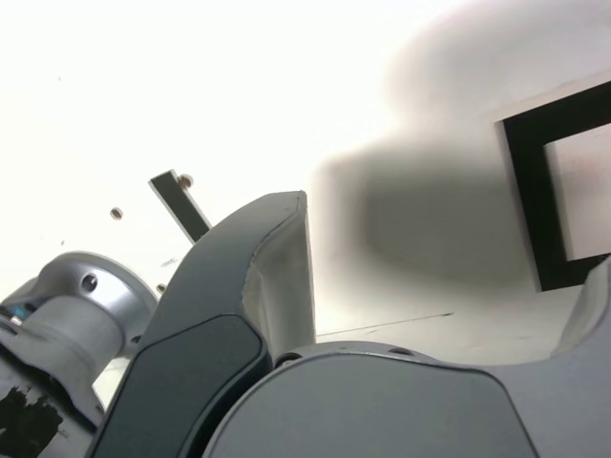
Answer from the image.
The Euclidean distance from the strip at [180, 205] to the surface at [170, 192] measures 10 mm.
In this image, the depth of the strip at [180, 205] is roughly 236 mm.
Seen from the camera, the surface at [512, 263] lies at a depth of 207 mm.
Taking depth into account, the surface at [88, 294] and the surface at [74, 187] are 80 mm apart.
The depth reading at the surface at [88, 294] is 273 mm.
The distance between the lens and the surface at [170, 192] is 232 mm.
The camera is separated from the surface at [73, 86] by 207 mm.
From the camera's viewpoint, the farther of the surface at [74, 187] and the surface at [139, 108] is the surface at [74, 187].
